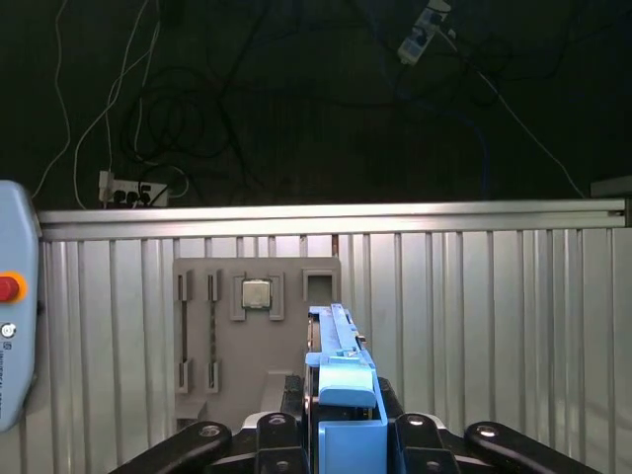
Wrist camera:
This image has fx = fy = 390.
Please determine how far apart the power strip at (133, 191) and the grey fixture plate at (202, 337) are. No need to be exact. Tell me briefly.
99 cm

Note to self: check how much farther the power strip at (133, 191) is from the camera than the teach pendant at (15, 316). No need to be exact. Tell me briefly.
Around 85 cm, I think.

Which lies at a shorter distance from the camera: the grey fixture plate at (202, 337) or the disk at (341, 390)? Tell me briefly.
The disk, I think.

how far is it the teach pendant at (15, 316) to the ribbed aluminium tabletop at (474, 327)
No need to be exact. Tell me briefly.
56 cm or so.

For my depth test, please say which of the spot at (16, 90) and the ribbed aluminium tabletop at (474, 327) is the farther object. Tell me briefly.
the spot at (16, 90)

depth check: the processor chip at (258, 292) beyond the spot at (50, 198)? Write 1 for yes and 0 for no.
0

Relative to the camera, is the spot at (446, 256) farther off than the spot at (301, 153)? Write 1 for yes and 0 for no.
0

